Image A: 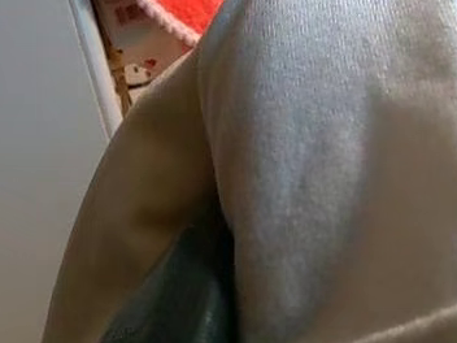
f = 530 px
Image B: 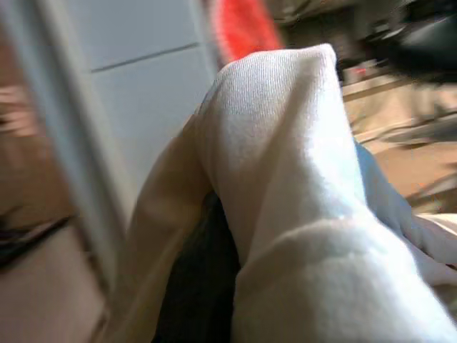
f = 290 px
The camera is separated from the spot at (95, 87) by 33.2 cm.
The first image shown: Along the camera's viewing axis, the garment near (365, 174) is 6.5 cm out.
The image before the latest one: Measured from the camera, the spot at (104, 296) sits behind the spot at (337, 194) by 3.7 cm.
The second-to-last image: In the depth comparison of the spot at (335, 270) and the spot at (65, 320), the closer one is the spot at (335, 270).
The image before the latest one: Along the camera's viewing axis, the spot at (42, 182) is 33.3 cm out.
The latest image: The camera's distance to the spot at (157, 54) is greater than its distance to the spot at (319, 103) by 26.7 cm.
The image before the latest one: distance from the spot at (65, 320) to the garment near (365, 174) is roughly 7.0 cm
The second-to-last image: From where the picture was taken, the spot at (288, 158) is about 6.8 cm away.
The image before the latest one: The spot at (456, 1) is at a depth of 6.9 cm.
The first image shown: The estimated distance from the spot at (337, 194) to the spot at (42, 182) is 29.5 cm.
